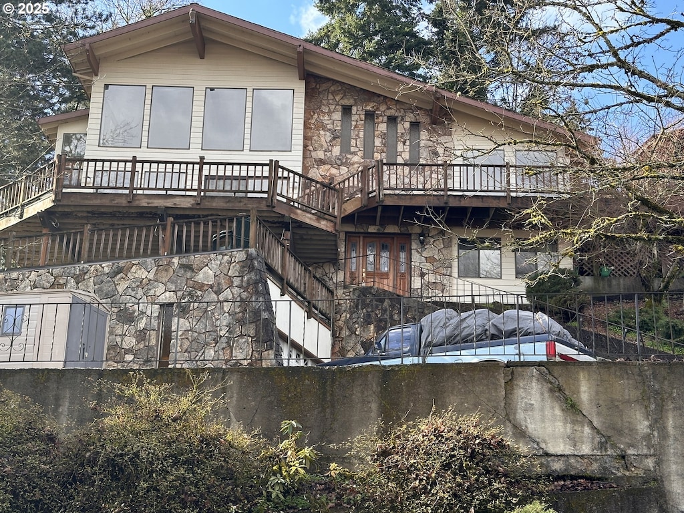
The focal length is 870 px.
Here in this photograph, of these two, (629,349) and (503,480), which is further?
(629,349)

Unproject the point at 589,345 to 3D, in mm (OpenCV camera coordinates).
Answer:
(3927, 1415, 13844)

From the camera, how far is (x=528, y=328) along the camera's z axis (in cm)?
1193

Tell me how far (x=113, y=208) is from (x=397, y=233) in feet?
24.3

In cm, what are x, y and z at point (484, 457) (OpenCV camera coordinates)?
(152, 214, 930)

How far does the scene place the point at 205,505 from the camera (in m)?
9.58

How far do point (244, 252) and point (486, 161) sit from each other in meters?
9.65

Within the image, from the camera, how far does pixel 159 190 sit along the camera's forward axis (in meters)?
21.2

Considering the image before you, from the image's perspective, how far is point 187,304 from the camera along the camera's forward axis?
16656mm

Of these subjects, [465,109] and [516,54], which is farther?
[465,109]

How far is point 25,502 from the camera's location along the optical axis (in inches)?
382

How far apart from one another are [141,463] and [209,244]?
8109 millimetres

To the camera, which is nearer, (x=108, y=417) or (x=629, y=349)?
(x=108, y=417)

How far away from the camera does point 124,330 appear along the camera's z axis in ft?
52.5

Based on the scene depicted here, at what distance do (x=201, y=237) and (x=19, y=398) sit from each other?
22.7 feet

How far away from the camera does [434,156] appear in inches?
945

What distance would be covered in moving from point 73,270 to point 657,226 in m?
12.7

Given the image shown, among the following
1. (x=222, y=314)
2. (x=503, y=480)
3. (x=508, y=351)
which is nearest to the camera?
(x=503, y=480)

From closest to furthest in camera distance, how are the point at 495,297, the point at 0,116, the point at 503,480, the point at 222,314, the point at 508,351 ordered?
the point at 503,480, the point at 508,351, the point at 222,314, the point at 495,297, the point at 0,116

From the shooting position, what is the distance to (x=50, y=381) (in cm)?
1150

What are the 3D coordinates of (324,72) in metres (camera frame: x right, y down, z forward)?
(-0.49, -5.07, 24.03)

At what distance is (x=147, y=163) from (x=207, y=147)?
1.85 meters

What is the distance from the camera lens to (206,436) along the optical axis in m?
9.93
